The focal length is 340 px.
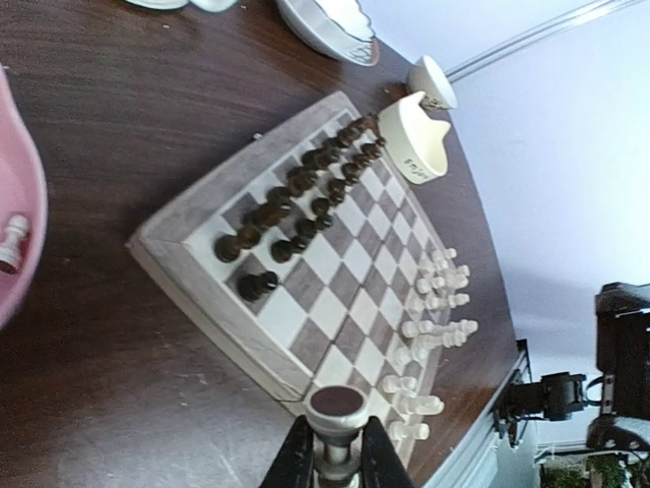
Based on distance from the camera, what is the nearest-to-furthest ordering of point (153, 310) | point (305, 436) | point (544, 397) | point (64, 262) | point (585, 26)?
point (305, 436) < point (64, 262) < point (153, 310) < point (544, 397) < point (585, 26)

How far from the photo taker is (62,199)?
15.1 cm

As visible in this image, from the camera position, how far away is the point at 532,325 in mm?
721

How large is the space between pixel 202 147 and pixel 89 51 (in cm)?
12.0

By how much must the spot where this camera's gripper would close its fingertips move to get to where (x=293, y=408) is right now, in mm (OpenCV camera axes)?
(-30, 53, 125)

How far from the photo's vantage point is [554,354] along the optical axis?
683mm

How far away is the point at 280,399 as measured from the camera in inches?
8.53

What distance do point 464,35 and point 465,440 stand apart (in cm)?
81.6

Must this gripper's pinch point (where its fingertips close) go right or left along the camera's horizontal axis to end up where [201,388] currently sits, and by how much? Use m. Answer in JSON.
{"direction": "left", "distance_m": 0.082}

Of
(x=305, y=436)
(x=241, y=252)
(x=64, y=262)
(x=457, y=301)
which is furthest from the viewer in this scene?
(x=457, y=301)

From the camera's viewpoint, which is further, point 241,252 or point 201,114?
point 201,114

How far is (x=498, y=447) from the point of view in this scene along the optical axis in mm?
481

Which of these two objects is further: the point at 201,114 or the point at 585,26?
the point at 585,26

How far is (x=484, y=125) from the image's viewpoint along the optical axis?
777mm

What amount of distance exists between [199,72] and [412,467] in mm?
434

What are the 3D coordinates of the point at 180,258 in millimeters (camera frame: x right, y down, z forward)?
(-86, 3, 177)

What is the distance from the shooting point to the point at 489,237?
706 millimetres

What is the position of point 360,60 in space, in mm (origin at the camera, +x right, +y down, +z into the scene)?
(34, -259, 408)

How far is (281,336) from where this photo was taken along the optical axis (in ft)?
0.696

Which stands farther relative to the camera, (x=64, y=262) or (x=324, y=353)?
(x=324, y=353)

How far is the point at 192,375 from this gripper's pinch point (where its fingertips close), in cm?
12.8

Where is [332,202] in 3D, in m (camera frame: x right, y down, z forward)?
(-0.002, -0.038, 0.255)

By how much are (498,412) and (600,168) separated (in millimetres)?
573

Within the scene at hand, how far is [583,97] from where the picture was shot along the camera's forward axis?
1.971 feet

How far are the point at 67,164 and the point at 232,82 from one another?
0.546 feet

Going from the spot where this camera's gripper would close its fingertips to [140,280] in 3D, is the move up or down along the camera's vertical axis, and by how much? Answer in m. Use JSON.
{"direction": "up", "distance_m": 0.038}

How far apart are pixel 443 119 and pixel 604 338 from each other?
0.612m
